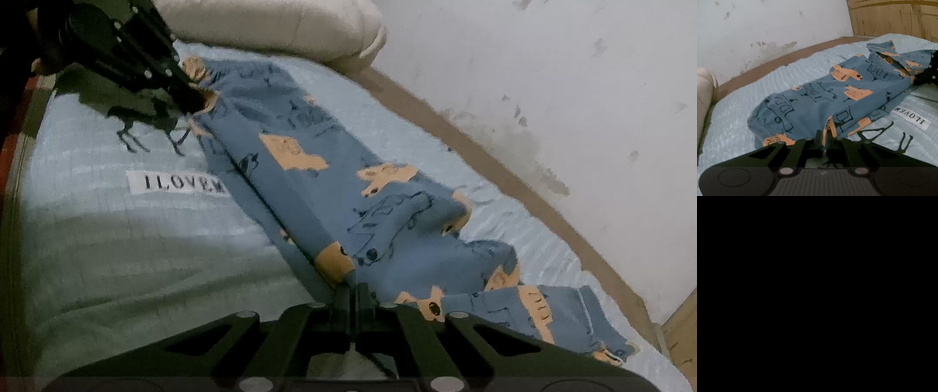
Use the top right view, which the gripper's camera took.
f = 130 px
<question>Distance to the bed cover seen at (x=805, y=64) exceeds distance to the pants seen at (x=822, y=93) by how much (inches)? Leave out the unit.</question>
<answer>10.4</answer>
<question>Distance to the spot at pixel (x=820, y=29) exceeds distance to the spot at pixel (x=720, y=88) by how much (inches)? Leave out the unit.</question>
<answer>11.8</answer>
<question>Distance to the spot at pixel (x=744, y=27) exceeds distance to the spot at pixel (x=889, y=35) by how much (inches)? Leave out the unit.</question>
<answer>13.6</answer>
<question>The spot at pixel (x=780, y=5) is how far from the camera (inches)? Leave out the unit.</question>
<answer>41.7</answer>
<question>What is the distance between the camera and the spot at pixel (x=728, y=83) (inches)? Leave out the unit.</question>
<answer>41.5</answer>
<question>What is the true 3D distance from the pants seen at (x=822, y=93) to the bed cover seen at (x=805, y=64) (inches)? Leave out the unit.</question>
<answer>11.8</answer>
